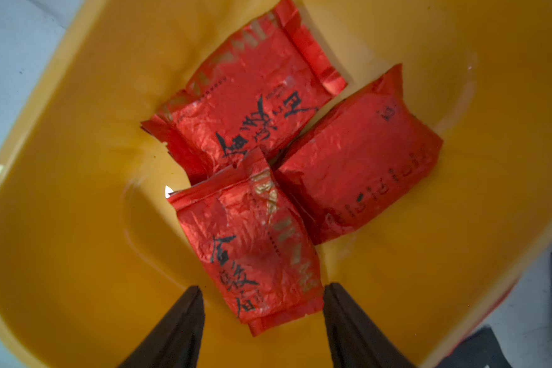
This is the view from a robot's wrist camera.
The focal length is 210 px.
Q: Panning which way, right or left, would be sensible if you want the yellow tub at pixel x=42, y=246 centred in the shot?
A: left
Q: In a selfie-style mirrored version of this photo, is the yellow tub at pixel x=42, y=246 on the left side?
A: no
Q: Nudging the red sachet at pixel x=369, y=150 sideways with fingers on its left side in the camera's view: toward the gripper or away from the gripper?
A: away from the gripper
